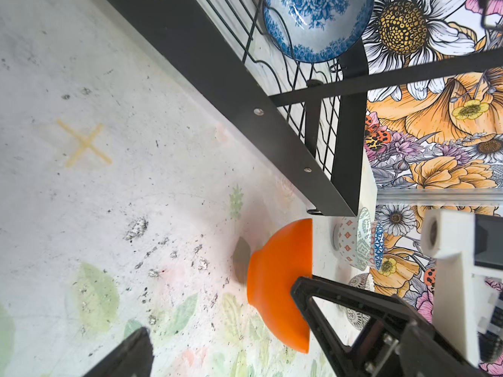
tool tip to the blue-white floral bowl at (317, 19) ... 35.1 cm.
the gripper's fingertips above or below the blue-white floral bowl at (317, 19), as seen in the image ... Below.
